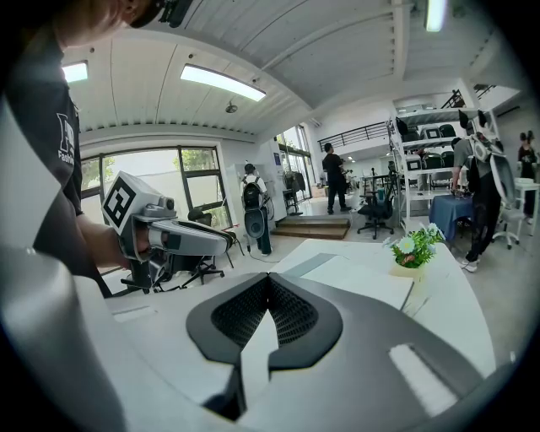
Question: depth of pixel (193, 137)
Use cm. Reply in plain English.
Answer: The depth of pixel (193, 137) is 234.1 cm.

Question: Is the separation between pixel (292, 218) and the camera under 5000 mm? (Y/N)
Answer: Y

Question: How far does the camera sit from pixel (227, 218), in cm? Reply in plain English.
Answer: In camera coordinates, pixel (227, 218) has a depth of 333.3 cm.

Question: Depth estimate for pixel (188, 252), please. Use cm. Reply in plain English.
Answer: Pixel (188, 252) sits 14.2 cm from the camera.

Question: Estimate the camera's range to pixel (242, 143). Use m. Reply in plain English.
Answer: Relative to the camera, pixel (242, 143) sits at a depth of 3.341 m.

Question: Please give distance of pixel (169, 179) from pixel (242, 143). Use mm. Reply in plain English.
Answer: The distance from pixel (169, 179) to pixel (242, 143) is 2135 mm.

